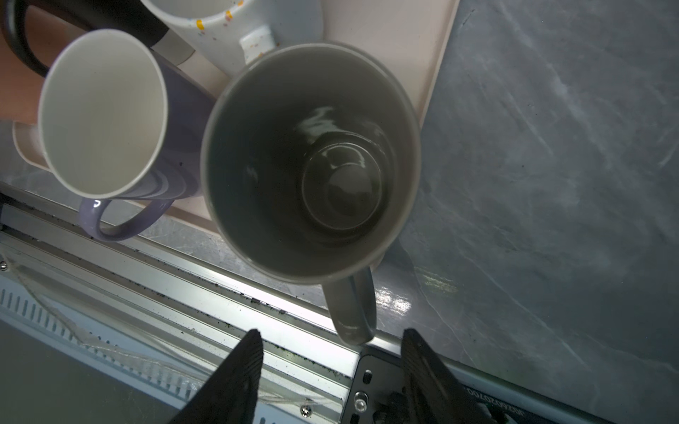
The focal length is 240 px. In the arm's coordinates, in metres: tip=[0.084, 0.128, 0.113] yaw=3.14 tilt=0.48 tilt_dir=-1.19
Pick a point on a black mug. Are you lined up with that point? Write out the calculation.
Black mug: pixel (110, 17)
Spot straight below the gripper: (330, 335)
Gap right in the image ≈ -0.156 m
Gap up in the image ≈ 0.167 m
Image right, in the arm's axes = (cos(yaw), sin(yaw)) = (cos(3.14), sin(3.14)) = (-1.000, 0.002)
Image up, in the arm's axes = (-sin(yaw), cos(yaw)) = (-0.002, -1.000)
Move = gap right × image right + gap up × image up = -0.156 × (-1.000, 0.002) + 0.167 × (-0.002, -1.000) = (0.156, -0.167) m
New position = tip + move = (0.084, 0.128) + (0.156, -0.167) = (0.240, -0.039) m
Length of the move = √(0.156² + (-0.167)²) = 0.229 m
Lined up (within 0.02 m)? 0.229 ≥ 0.02, so no
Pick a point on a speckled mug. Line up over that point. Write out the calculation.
Speckled mug: pixel (227, 33)
Spot straight below the gripper: (330, 335)
Gap right in the image ≈ -0.052 m
Gap up in the image ≈ 0.128 m
Image right, in the arm's axes = (cos(yaw), sin(yaw)) = (cos(3.14), sin(3.14)) = (-1.000, 0.002)
Image up, in the arm's axes = (-sin(yaw), cos(yaw)) = (-0.002, -1.000)
Move = gap right × image right + gap up × image up = -0.052 × (-1.000, 0.002) + 0.128 × (-0.002, -1.000) = (0.052, -0.128) m
New position = tip + move = (0.084, 0.128) + (0.052, -0.128) = (0.136, 0.000) m
Length of the move = √(0.052² + (-0.128)²) = 0.138 m
Lined up before the move (within 0.02 m)? 0.138 ≥ 0.02, so no
